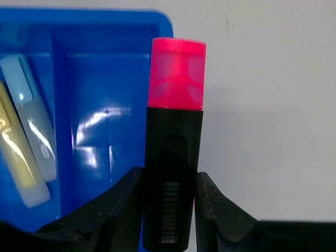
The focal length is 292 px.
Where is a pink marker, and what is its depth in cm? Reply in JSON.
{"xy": [176, 74], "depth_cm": 12.4}
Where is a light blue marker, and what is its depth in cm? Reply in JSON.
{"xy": [29, 122], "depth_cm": 25.7}
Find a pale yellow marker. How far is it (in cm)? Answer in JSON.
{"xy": [6, 140], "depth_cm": 25.2}
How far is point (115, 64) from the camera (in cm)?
28.2
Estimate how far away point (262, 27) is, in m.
0.310
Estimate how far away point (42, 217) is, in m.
0.275
